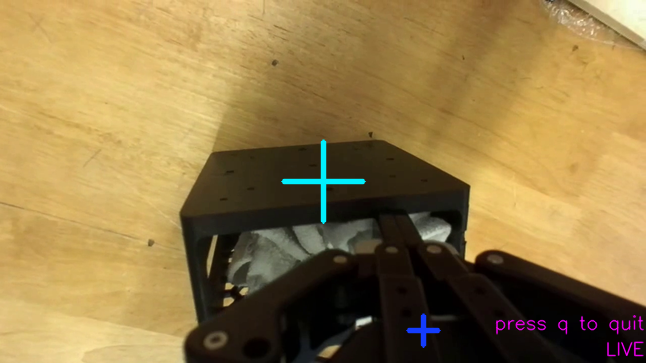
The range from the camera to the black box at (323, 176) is 20.3 cm.
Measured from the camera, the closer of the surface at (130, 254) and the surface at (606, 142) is the surface at (130, 254).
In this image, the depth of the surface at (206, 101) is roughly 27.0 cm.
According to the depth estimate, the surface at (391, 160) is 23.3 cm from the camera.
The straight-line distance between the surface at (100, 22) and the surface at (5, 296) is 22.0 cm.
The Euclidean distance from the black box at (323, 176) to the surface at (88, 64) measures 18.2 cm.
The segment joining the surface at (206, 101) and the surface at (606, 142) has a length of 35.4 cm.
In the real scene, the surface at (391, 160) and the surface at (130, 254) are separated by 21.6 cm, point to point.
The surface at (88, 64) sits 25.0 cm from the camera.
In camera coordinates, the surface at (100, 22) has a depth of 24.5 cm.
